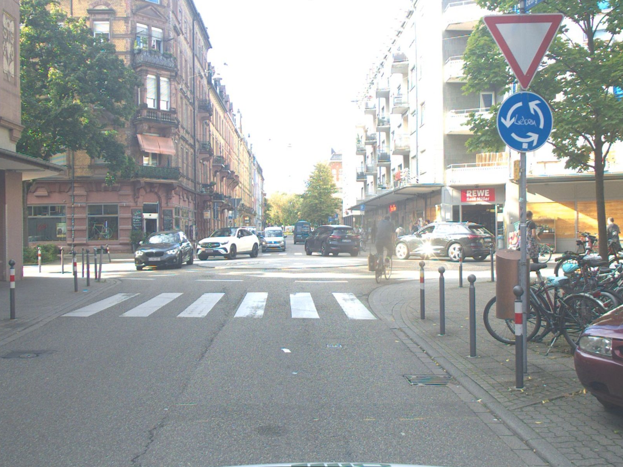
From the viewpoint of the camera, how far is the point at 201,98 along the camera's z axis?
55.9 meters

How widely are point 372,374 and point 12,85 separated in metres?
15.1

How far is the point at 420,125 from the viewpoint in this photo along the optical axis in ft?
126

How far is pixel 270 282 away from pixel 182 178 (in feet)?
84.6

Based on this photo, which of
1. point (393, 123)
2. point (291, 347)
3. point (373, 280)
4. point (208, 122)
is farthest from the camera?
point (208, 122)

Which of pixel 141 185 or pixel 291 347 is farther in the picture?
pixel 141 185

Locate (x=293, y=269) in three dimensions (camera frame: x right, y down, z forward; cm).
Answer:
(-65, 121, 2213)

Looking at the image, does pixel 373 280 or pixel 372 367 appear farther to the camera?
pixel 373 280

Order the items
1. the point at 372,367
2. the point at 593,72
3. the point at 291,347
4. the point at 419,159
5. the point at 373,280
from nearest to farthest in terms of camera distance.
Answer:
the point at 372,367, the point at 291,347, the point at 593,72, the point at 373,280, the point at 419,159

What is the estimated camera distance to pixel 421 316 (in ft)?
35.2

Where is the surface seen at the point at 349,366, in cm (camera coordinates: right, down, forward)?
(42, 143, 710)

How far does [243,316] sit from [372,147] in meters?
50.3

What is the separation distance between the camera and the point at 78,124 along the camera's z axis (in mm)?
32500

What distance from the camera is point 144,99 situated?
39.2 metres

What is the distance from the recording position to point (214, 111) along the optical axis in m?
66.7

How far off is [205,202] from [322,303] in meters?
44.6

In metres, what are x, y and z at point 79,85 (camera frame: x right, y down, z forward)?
(-11.80, -7.18, 31.84)

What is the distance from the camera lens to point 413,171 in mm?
35690

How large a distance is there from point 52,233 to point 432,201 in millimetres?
23718

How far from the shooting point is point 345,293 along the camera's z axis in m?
14.6

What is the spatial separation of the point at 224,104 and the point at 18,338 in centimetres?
7181

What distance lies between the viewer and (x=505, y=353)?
275 inches

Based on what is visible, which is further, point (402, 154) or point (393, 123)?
point (393, 123)
